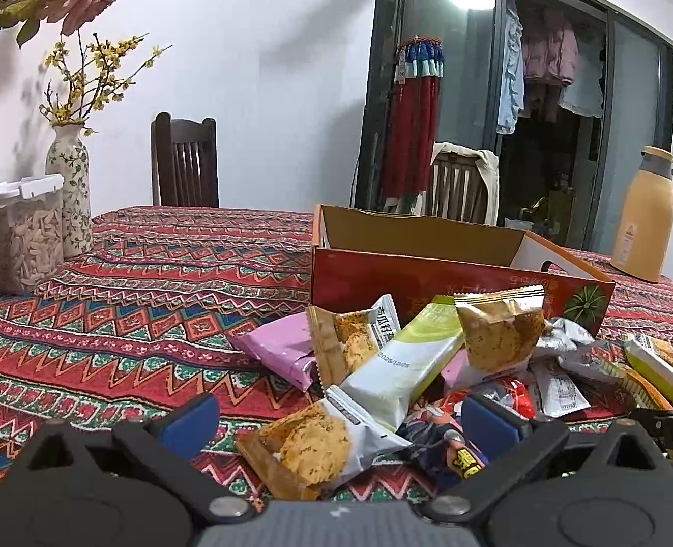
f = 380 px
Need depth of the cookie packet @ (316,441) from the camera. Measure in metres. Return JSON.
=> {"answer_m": 0.17}
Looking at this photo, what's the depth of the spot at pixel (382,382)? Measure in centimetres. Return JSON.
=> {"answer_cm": 23}
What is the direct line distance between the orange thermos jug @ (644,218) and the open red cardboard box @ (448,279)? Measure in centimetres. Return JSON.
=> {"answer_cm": 69}
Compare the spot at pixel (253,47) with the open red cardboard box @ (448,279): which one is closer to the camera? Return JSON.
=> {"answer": "open red cardboard box @ (448,279)"}
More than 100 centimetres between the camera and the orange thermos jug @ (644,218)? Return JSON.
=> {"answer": false}
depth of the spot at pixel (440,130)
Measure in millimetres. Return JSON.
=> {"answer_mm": 2119}
